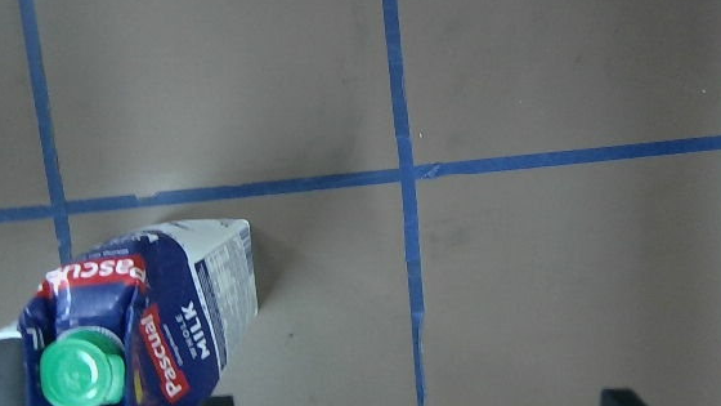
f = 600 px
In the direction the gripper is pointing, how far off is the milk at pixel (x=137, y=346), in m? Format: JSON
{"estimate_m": 0.086}
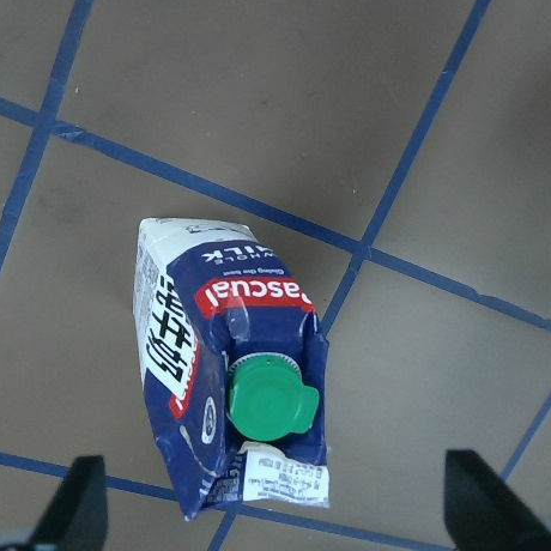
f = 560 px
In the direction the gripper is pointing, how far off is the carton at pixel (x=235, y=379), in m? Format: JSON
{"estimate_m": 0.051}
